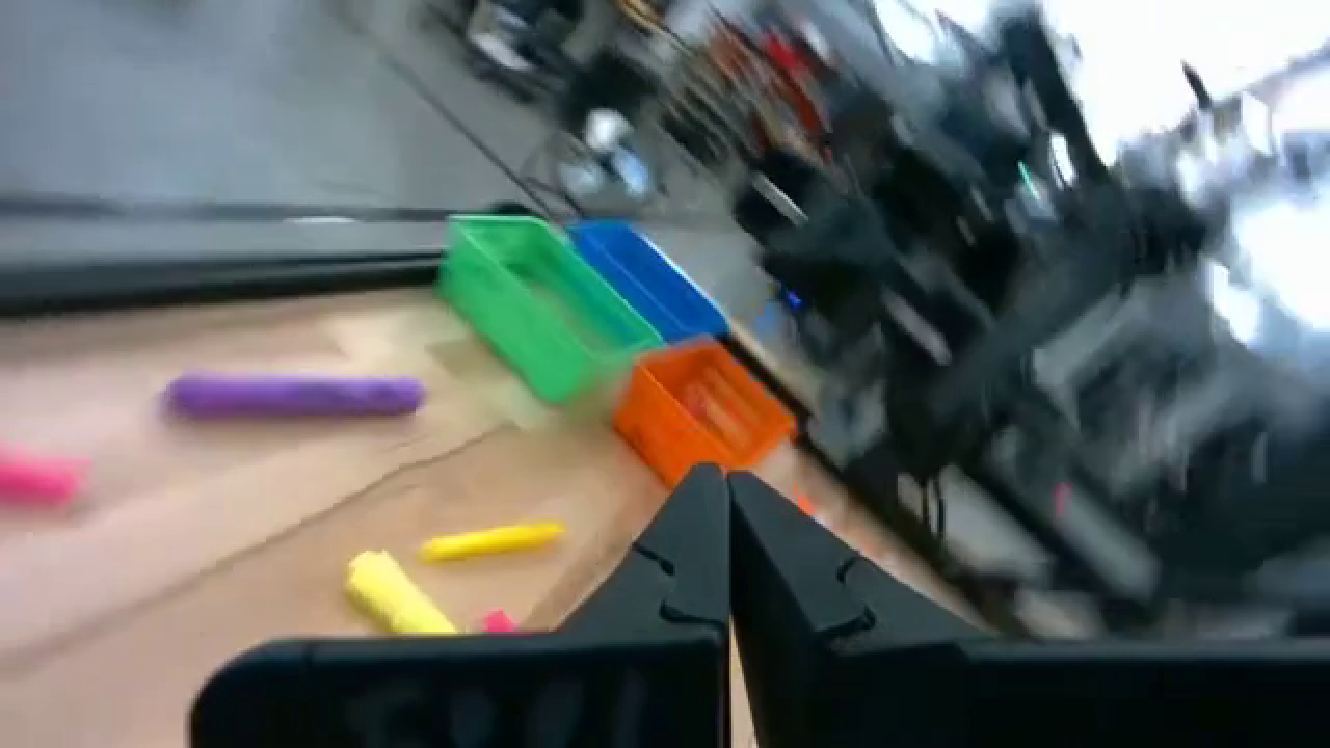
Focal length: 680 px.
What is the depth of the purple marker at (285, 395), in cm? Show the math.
Actual size ≈ 11.8 cm
Edge pixels: (167, 395), (422, 395)
Size in pixels = 422 - 167 = 255 px
Depth = focal length * actual size / size in pixels = 680 * 11.8 / 255 = 31.5 cm
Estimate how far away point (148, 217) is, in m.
1.55
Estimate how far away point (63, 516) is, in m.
0.24
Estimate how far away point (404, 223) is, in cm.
220.9
